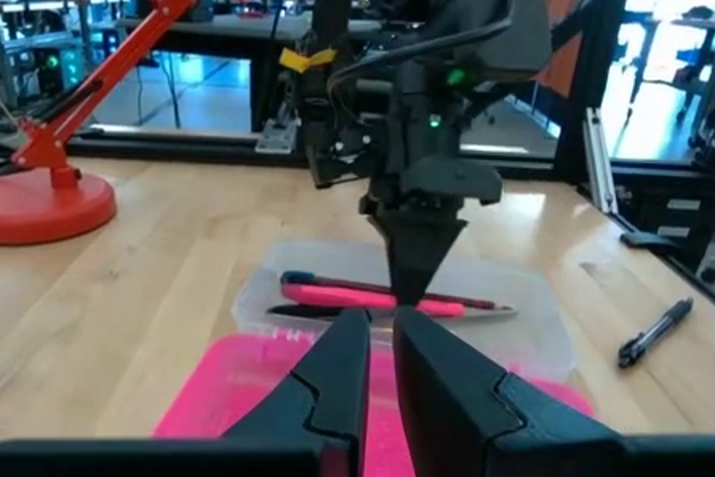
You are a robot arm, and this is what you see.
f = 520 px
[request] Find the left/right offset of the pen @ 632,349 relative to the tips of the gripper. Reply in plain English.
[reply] To line the gripper up with the pen @ 632,349, it needs to move 8.4 in right.
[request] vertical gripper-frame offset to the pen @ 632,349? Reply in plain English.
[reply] In the gripper's frame, the pen @ 632,349 sits relative to its pointing line, up or down, at 6.1 in down.
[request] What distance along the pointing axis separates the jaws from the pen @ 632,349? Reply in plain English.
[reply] The forward distance from the fingertips along the gripper's axis to the pen @ 632,349 is 9.1 in.
